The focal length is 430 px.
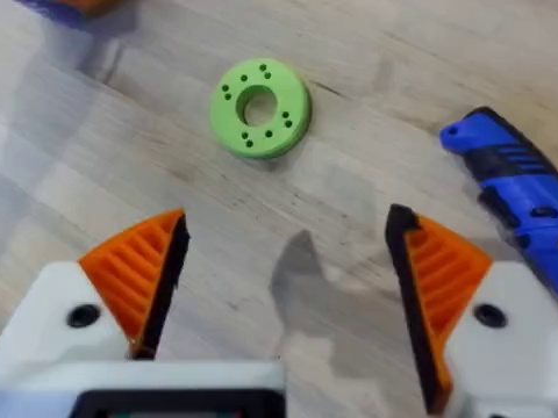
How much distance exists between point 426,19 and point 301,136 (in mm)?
145

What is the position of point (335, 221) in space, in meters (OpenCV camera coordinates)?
(0.048, 0.010, 0.364)

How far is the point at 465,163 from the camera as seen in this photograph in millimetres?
326

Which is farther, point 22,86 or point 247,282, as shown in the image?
point 22,86

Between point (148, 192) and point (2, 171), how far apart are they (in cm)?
17.7

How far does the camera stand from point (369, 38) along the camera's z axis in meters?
0.372

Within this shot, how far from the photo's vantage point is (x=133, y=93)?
423 mm

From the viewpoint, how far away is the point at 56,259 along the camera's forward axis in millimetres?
426

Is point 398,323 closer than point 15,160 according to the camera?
Yes

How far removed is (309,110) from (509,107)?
0.161m

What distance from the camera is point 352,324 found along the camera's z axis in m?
0.353

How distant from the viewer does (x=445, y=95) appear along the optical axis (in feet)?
1.154

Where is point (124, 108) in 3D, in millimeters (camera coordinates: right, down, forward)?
(-154, -101, 424)

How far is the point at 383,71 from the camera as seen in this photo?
366mm

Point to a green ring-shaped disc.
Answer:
(259, 109)

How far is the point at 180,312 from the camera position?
390 millimetres

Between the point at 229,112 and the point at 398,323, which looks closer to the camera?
the point at 398,323

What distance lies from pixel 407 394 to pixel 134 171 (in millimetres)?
314
